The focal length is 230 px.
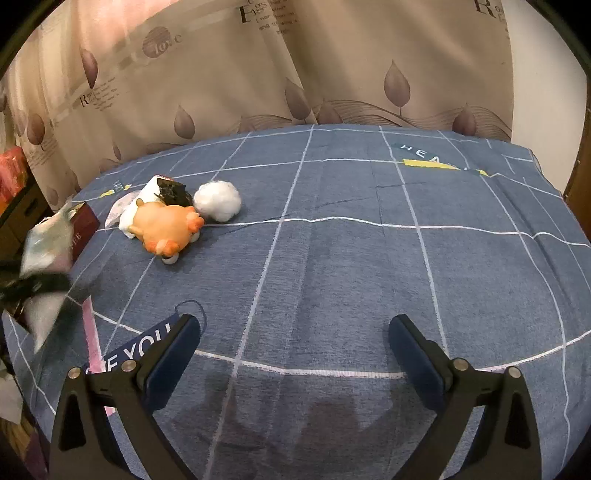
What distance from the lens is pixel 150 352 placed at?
69 millimetres

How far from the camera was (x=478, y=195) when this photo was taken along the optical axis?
0.642 ft

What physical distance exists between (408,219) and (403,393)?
0.475 ft

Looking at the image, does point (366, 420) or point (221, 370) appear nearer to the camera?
point (366, 420)

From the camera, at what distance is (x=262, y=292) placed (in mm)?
154

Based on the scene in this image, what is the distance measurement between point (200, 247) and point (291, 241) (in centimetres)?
8.5

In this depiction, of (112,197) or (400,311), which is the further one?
(112,197)

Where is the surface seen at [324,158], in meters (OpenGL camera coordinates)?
(0.039, 0.121, -0.281)

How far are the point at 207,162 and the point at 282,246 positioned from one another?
254 millimetres

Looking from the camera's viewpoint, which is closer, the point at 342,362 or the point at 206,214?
the point at 342,362

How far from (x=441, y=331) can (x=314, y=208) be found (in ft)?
0.494

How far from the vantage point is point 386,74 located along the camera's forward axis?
291 millimetres

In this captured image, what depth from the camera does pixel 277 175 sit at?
267mm

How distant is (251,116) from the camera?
0.399 meters

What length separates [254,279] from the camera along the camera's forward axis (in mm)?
163

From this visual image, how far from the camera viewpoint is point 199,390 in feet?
0.355

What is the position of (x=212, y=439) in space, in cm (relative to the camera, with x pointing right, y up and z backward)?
(-4.5, -10.3, -8.7)

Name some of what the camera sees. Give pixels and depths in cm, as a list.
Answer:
- blue bed [351, 259]: 16.3 cm
- orange toy [166, 225]: 16.8 cm
